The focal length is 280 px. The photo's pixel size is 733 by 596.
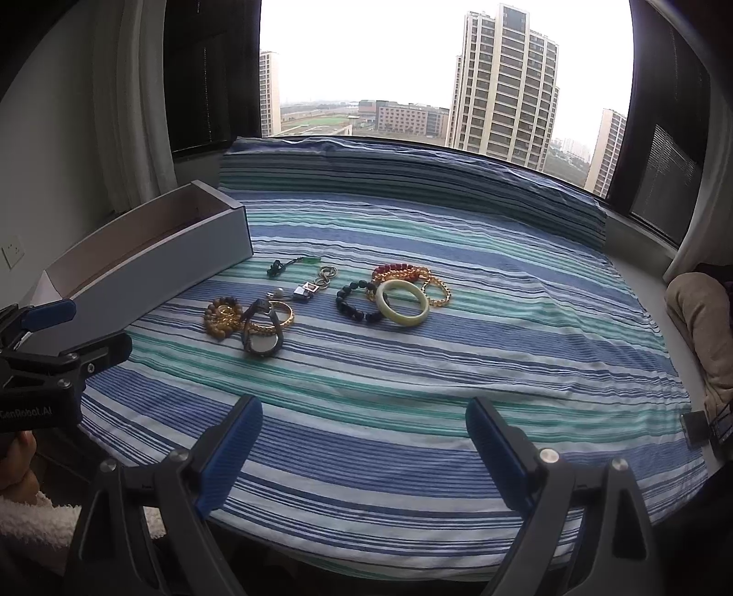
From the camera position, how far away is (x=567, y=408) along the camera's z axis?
0.972 feet

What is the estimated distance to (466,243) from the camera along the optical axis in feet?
1.75

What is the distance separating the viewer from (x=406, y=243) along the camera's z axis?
52.2 centimetres

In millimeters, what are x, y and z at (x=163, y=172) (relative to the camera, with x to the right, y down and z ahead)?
(-694, -476, 696)

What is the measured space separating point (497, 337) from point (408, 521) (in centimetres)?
27.8

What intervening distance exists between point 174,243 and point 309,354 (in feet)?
0.92

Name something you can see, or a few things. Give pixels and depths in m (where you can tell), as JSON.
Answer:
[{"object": "watch", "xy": [261, 337], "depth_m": 0.342}, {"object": "jade bangle", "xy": [403, 308]}]

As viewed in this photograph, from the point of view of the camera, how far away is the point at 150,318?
345 mm

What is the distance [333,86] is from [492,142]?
21.30 inches

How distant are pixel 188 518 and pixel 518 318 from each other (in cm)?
47.0

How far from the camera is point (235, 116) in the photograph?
28.66 inches

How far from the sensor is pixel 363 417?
28.9 centimetres

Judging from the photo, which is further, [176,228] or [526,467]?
[176,228]

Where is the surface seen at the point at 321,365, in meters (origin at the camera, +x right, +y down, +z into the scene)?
(-0.052, 0.065, 0.326)

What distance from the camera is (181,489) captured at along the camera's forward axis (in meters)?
0.05

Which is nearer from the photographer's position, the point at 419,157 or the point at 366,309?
the point at 366,309

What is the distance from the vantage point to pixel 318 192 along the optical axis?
2.306ft

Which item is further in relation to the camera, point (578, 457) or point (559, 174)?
point (559, 174)
